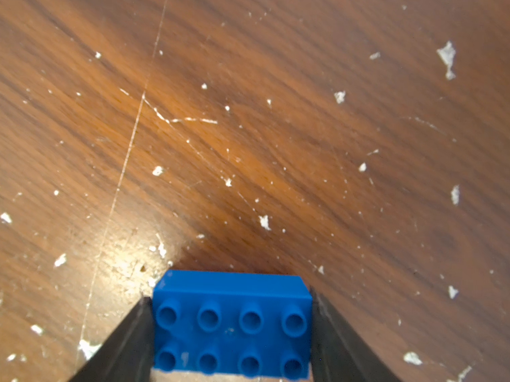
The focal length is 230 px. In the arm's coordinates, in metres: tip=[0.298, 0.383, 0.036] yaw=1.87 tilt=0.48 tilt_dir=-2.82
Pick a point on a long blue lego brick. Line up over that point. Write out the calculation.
Long blue lego brick: at (233, 320)
Going straight down, the gripper lands at: (226, 311)
Offset right in the picture ≈ 0.002 m
Offset up in the picture ≈ 0.000 m
Picture right, in the arm's axes = (cos(yaw), sin(yaw)) = (cos(1.87), sin(1.87)) = (-0.295, 0.956)
Picture up, in the arm's axes = (-sin(yaw), cos(yaw)) = (-0.956, -0.295)
Move = offset right × picture right + offset up × picture up = 0.002 × (-0.295, 0.956) + 0.000 × (-0.956, -0.295) = (-0.001, 0.002) m
Goal = tip + move = (0.298, 0.383) + (-0.001, 0.002) = (0.297, 0.385) m
Distance to move = √((-0.001)² + 0.002²) = 0.002 m
Lined up to begin with (within 0.02 m)? 0.002 < 0.02, so yes
